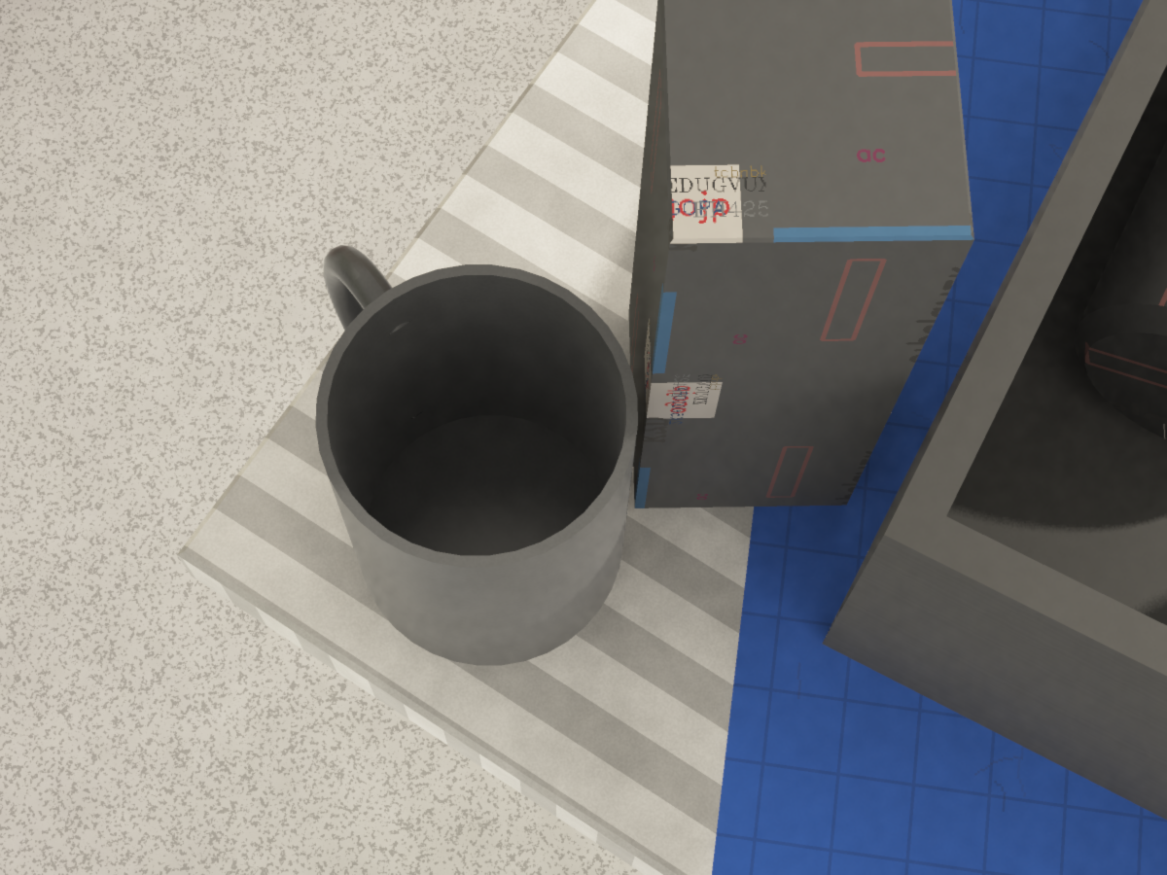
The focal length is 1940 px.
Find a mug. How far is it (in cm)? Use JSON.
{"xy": [477, 453], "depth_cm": 61.5}
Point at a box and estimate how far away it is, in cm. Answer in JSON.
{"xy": [789, 241], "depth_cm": 42.7}
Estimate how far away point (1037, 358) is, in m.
0.630
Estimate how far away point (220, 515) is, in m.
0.612
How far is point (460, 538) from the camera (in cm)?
60.6
